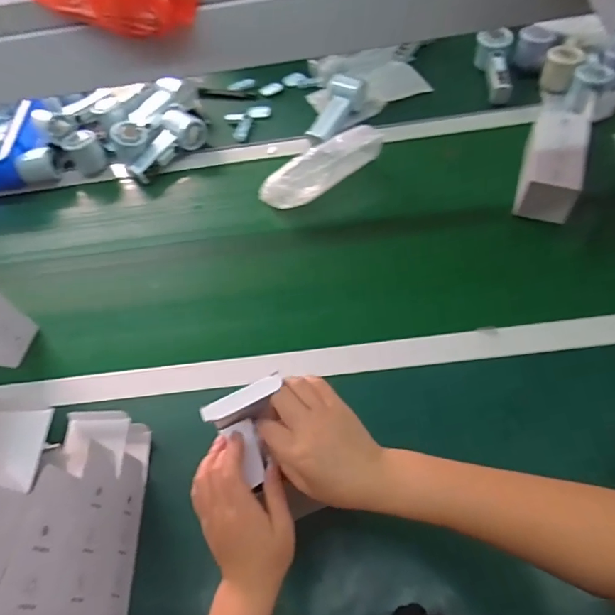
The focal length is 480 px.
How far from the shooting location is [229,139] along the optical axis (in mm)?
900

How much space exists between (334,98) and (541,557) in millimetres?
809

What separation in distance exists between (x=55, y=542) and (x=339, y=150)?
64.3 cm

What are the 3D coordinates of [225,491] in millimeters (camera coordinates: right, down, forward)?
(-65, 145, 376)

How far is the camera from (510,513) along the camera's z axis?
0.336 meters

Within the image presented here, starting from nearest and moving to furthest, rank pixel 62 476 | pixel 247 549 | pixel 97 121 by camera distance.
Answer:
pixel 247 549 < pixel 62 476 < pixel 97 121

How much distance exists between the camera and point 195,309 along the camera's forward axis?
77.4 cm

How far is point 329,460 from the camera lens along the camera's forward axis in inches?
14.16

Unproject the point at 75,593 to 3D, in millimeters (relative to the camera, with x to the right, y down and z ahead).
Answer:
(-207, 255, 426)

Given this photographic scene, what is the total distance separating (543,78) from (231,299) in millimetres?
717

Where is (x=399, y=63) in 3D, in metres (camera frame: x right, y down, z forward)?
(0.185, -0.492, 0.961)

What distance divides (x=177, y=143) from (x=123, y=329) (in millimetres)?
371

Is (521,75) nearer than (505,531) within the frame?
No

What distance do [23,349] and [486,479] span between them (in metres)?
0.650

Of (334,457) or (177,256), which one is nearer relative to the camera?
(334,457)

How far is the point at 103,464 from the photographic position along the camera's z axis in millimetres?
489

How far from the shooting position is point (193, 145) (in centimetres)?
90.4

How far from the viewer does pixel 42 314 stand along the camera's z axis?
71.9cm

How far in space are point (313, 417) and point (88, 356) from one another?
0.491 metres

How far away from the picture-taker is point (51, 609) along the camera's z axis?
1.285 ft

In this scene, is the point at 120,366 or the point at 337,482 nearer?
the point at 337,482

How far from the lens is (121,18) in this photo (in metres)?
0.270

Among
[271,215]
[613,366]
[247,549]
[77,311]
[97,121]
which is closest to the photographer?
[247,549]
